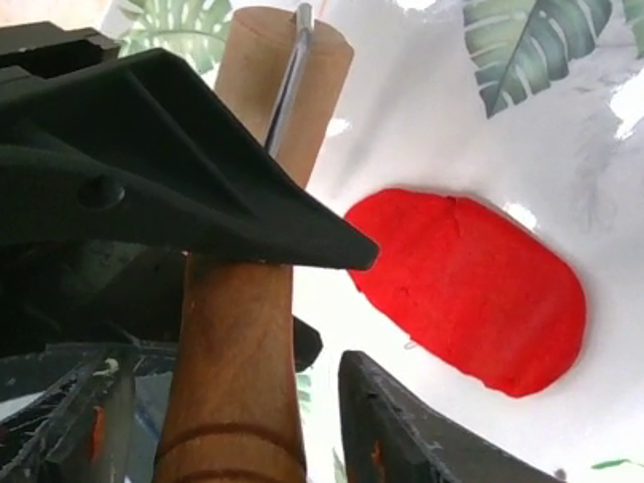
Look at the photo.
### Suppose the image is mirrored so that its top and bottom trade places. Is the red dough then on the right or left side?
right

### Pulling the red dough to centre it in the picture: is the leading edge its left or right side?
left

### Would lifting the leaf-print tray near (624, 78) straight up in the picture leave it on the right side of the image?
yes

